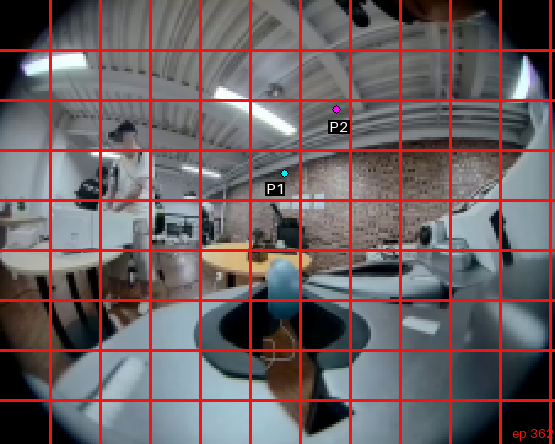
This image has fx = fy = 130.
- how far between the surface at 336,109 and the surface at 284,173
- 1.8 m
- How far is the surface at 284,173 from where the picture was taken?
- 3.1 m
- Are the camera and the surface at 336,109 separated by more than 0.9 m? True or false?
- true
